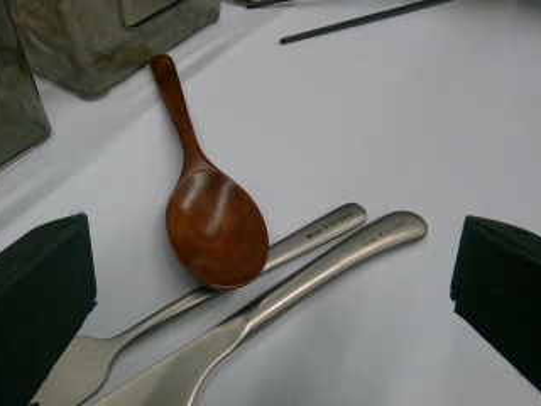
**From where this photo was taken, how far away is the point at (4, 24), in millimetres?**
about 147 mm

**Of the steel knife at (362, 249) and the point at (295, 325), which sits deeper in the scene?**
the steel knife at (362, 249)

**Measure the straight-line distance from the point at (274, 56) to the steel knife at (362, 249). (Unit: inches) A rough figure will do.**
about 7 in

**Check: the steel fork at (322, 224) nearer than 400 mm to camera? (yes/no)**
yes

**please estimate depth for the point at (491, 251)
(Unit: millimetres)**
about 78 mm

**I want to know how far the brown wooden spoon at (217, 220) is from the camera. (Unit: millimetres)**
about 153 mm

